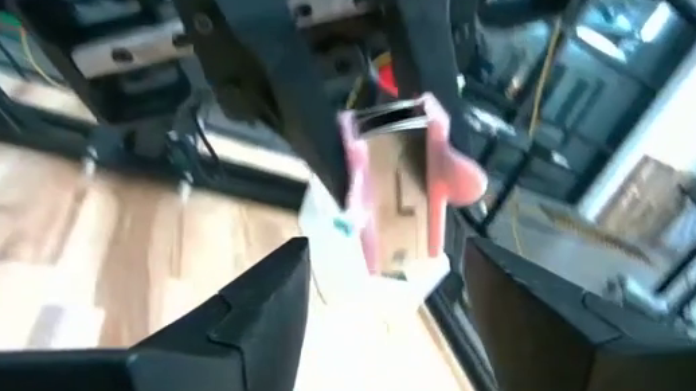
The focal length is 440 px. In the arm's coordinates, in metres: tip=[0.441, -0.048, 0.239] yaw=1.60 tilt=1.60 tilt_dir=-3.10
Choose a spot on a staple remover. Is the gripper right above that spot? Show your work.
Staple remover: pixel (399, 186)
Spot straight below the gripper: (395, 252)
Offset right in the picture ≈ -0.008 m
Offset up in the picture ≈ -0.010 m, after correcting for the viewing angle (in raw pixels, the point is above the landing spot)
Picture right, in the arm's axes = (cos(yaw), sin(yaw)) = (cos(1.60), sin(1.60)) = (-0.029, 1.000)
Picture up, in the arm's axes = (-sin(yaw), cos(yaw)) = (-1.000, -0.029)
Move = offset right × picture right + offset up × picture up = -0.008 × (-0.029, 1.000) + (-0.010) × (-1.000, -0.029) = (0.010, -0.008) m
Target = tip + move = (0.441, -0.048) + (0.010, -0.008) = (0.451, -0.056) m
Length of the move = √(0.010² + (-0.008)²) = 0.013 m
Lined up (within 0.02 m)? 0.013 < 0.02, so yes
